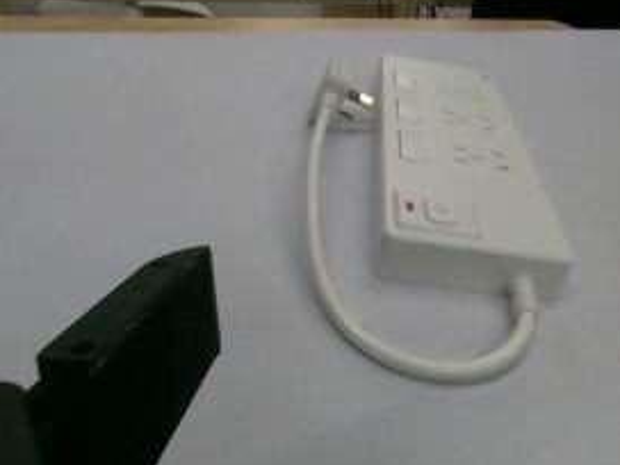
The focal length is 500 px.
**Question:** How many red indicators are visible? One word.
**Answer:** One

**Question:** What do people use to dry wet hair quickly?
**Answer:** a hair dryer

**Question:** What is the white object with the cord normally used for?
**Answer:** powering several electrical devices

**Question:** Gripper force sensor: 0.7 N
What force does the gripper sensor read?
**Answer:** The gripper force sensor reads 0.7 N.

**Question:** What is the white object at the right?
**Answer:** a power strip

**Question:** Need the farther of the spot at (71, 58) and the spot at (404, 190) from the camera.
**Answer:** The spot at (71, 58)

